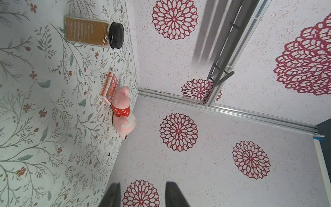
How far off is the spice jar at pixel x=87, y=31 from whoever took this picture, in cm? 26.9 cm or so.
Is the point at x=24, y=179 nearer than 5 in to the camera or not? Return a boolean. False
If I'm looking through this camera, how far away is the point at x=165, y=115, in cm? I'd say 93.9 cm.
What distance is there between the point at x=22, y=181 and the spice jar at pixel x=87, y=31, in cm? ~27.0 cm
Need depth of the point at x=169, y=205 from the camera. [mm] Roughly 89 mm from the viewpoint.
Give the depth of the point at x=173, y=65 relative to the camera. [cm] Roughly 78.3 cm from the viewpoint.
